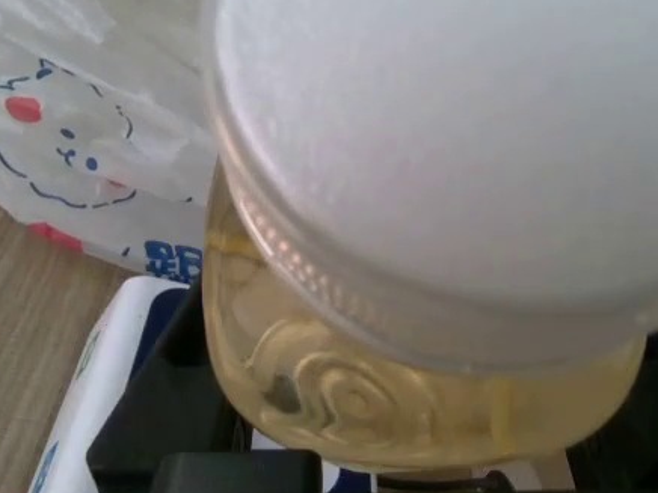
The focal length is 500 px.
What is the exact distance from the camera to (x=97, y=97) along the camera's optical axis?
201 millimetres

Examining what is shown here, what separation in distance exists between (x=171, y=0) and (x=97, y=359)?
0.460 feet

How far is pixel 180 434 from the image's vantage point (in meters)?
0.077

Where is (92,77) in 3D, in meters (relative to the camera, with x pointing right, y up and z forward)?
(-0.093, 0.067, 0.196)

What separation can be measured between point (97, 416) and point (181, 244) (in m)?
0.093

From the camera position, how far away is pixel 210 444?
0.247 ft

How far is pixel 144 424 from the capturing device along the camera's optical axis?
0.078m

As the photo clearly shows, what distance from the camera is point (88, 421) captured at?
0.180 metres

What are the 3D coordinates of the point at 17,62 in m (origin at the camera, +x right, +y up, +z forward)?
(-0.125, 0.074, 0.200)

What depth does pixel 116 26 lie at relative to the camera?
18.1 centimetres

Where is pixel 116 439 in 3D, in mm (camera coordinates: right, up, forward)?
(-32, -29, 76)

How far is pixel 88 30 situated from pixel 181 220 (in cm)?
9.1

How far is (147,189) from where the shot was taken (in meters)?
0.229

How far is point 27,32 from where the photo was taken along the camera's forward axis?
0.189 metres

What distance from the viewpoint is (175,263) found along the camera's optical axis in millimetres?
254
